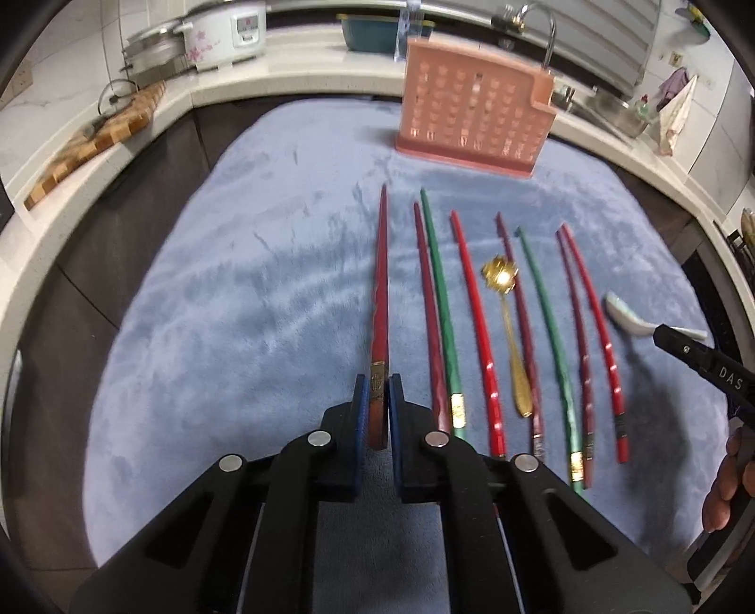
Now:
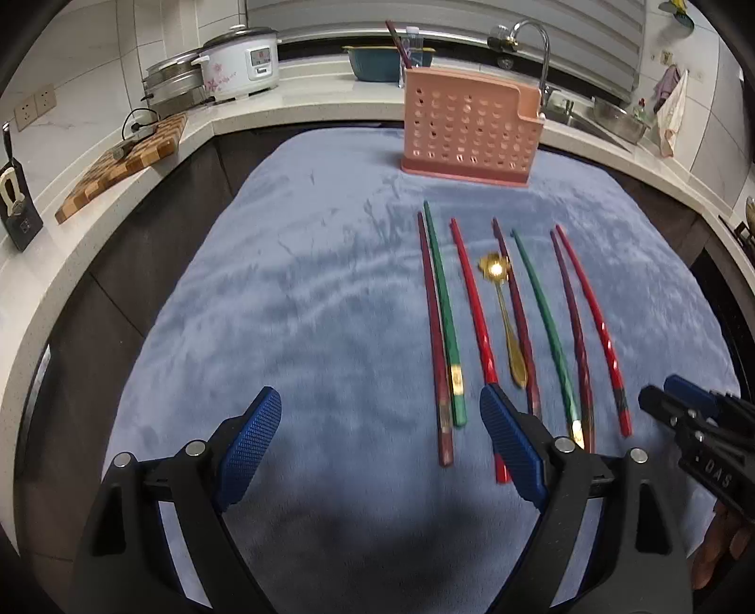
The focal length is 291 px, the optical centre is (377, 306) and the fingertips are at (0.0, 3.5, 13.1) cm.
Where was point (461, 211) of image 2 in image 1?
[462, 202]
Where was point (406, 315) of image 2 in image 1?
[402, 331]
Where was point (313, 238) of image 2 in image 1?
[293, 229]
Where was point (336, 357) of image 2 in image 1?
[322, 383]
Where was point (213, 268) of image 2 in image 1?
[182, 265]
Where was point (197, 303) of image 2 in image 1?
[164, 309]
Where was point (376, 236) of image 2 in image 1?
[366, 230]
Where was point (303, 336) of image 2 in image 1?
[283, 356]
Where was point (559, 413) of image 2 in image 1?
[559, 442]
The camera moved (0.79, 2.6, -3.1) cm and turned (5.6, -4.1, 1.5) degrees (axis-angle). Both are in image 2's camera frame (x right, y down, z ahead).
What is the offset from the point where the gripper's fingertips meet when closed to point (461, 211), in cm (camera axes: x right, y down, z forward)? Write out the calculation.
Match in image 1: (462, 202)
Lens distortion: small
Without the rotation = (462, 202) rotated by (-5.6, 4.1, -1.5) degrees = (480, 229)
Shift in x = 480 - 461 = 19 px
Pixels from centre = 480 - 377 = 103 px
Depth = (focal length * move right - pixels from centre * move ahead) / shift = (291 * 0.79 - 103 * (-3.1)) / 19 = (229.89 - (-319.3)) / 19 = 549.19 / 19 = 28.9 cm
Right of the camera ~ 8.9 cm
Down from the camera ~ -10.1 cm
From the fingertips = (right, down, depth) - fingertips = (8.9, -10.1, 28.9) - (0.0, 3.5, 13.1) = (8.9, -13.6, 15.8) cm
Between the fingers? no
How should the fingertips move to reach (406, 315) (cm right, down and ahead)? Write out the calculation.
Match in image 1: (402, 331)
Lens distortion: small
Without the rotation = (402, 331) rotated by (-5.6, 4.1, -1.5) degrees = (425, 359)
Shift in y = 359 - 315 = 44 px
Pixels from centre = 359 - 306 = 53 px
Depth = (focal length * move down - pixels from centre * move ahead) / shift = (291 * 2.6 - 53 * (-3.1)) / 44 = (756.6 - (-164.3)) / 44 = 920.9 / 44 = 20.9 cm
Right of the camera = (x - centre x) * depth / focal length = (406 - 377) * 20.9 / 291 = 2.1 cm
Down from the camera = (y - centre y) * depth / focal length = (315 - 306) * 20.9 / 291 = 0.6 cm
From the fingertips = (right, down, depth) - fingertips = (2.1, 0.6, 20.9) - (0.0, 3.5, 13.1) = (2.1, -2.9, 7.8) cm
Between the fingers? no
